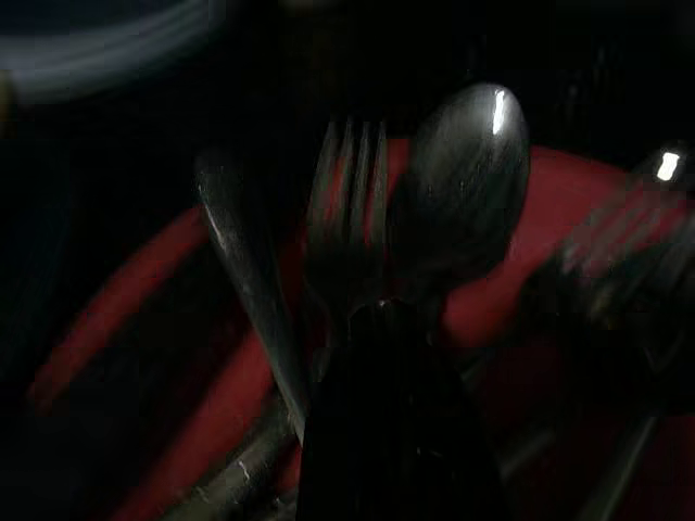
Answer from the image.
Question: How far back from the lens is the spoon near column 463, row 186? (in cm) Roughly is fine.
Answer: Roughly 12 cm from the viewpoint.

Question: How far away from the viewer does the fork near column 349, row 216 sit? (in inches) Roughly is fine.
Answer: Around 5 in.

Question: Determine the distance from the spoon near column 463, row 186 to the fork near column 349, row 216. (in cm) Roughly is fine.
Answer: Roughly 3 cm in a straight line.

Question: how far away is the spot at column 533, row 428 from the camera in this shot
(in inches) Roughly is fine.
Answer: I'd say 4 in.

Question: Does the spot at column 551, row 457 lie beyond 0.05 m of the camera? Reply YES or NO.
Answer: YES

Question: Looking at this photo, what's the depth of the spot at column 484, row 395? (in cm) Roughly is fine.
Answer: 10 cm from the camera.

